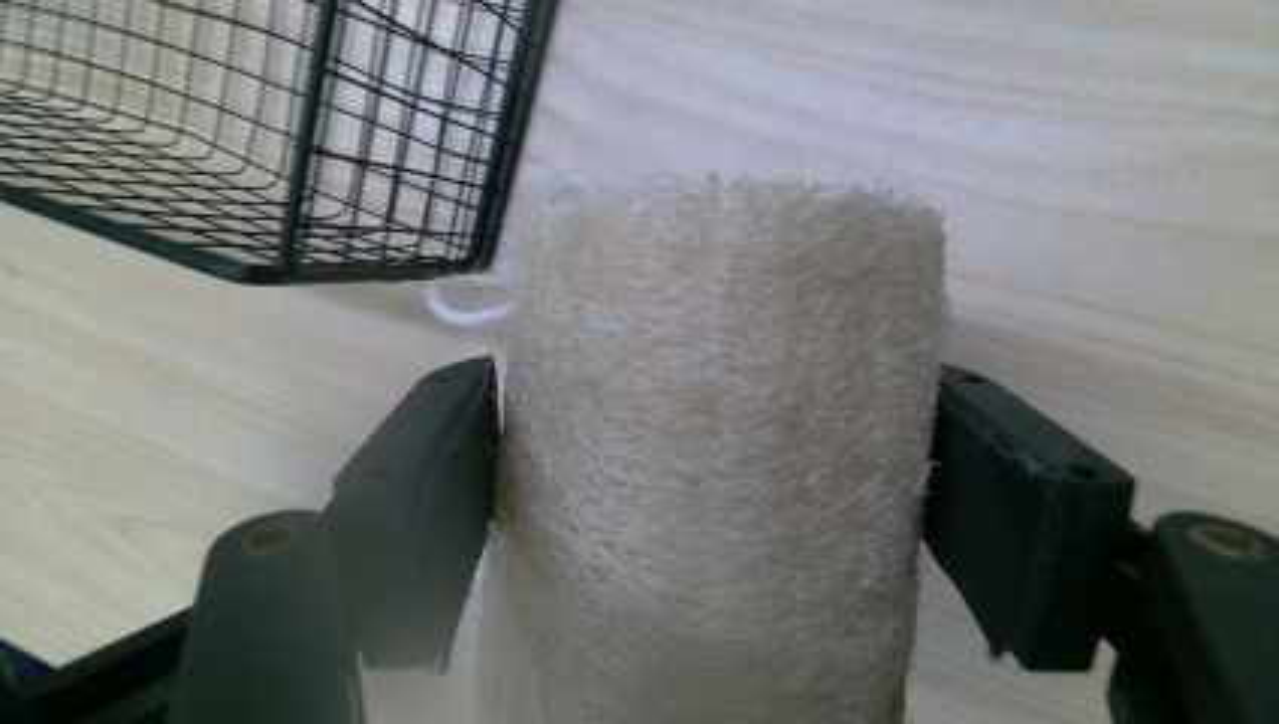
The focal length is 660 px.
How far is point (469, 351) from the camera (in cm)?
18.9
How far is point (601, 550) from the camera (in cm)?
7.4
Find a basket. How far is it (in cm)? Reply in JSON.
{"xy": [272, 137], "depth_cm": 19.6}
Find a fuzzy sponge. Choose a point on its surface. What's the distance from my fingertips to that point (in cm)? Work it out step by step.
Where the fingertips would meet: pixel (690, 399), depth: about 11.2 cm
Fuzzy sponge: pixel (719, 454), depth: about 7.0 cm
Ahead = object depth - fingertip depth = 7.0 - 11.2 = -4.2 cm
Right of the fingertips: about 0.0 cm
Down from the fingertips: about 0.3 cm
Total distance = sqrt(ahead^2 + right^2 + down^2) = sqrt((-4.2)^2 + 0.0^2 + 0.3^2) = 4.2 cm
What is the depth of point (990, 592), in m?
0.075
